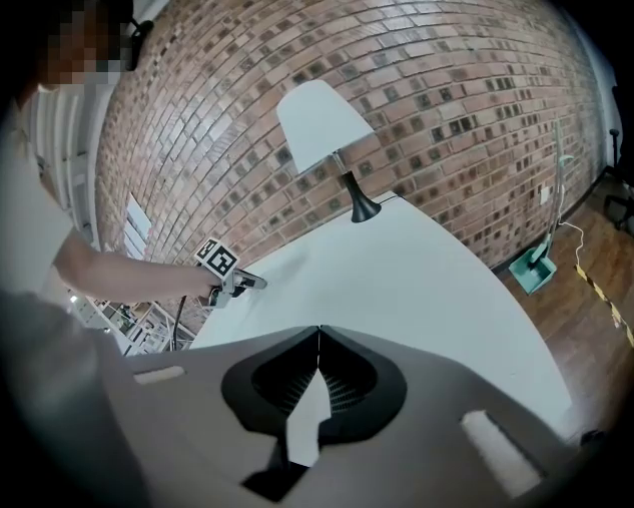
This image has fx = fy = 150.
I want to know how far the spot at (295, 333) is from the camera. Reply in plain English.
The camera depth at the spot at (295, 333) is 93 millimetres.

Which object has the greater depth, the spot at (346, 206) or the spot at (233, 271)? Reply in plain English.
Of the spot at (346, 206) and the spot at (233, 271), the one with the larger depth is the spot at (346, 206).

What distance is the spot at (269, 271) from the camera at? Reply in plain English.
Looking through the camera, the spot at (269, 271) is about 521 millimetres away.

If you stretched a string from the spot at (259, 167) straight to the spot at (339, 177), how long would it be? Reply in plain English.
The spot at (339, 177) lies at a distance from the spot at (259, 167) of about 288 millimetres.

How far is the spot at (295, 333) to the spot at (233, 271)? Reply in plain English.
The distance separating the spot at (295, 333) and the spot at (233, 271) is roughly 310 millimetres.

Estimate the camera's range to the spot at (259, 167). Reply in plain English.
The z-distance from the camera to the spot at (259, 167) is 487 millimetres.

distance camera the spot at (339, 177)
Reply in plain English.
The spot at (339, 177) sits 480 millimetres from the camera.

